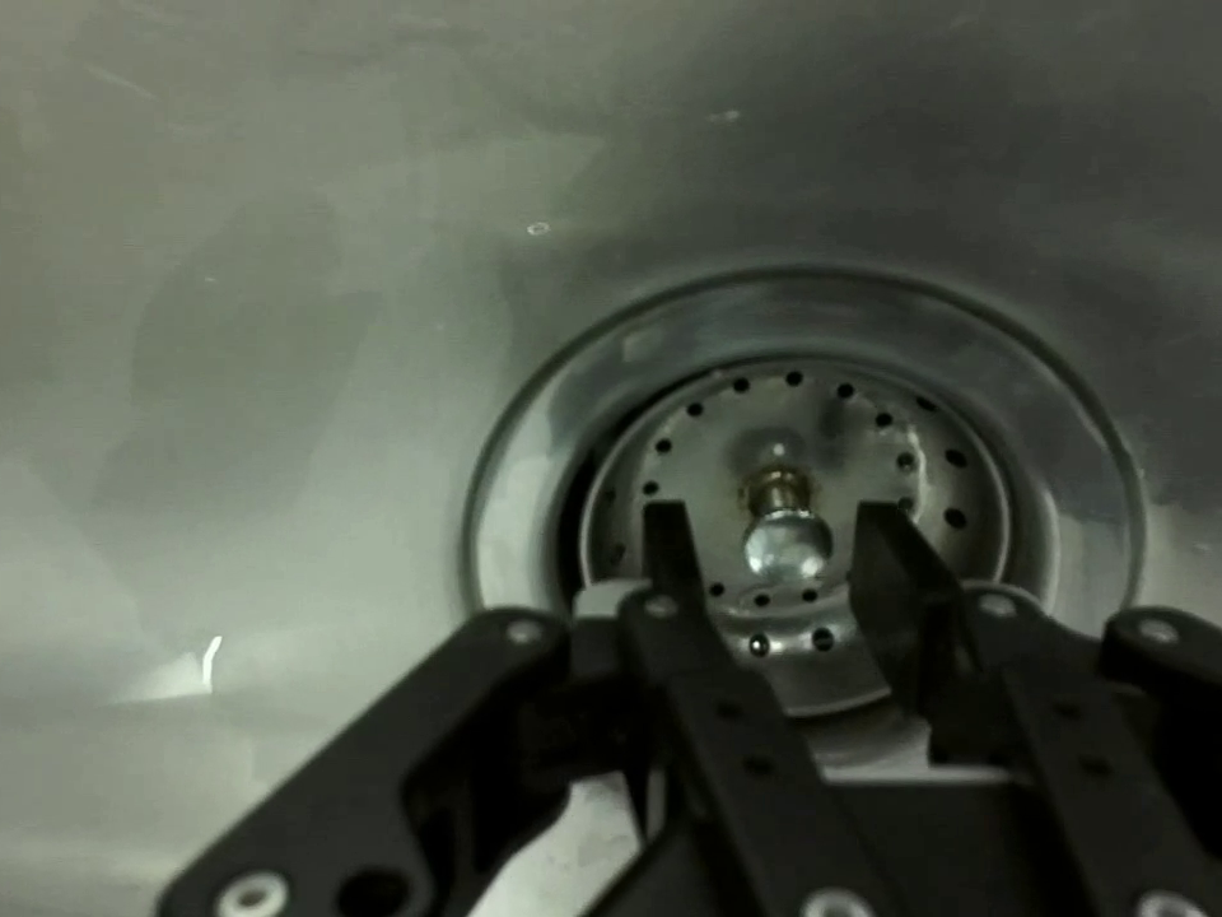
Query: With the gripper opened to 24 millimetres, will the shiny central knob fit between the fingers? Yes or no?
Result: yes
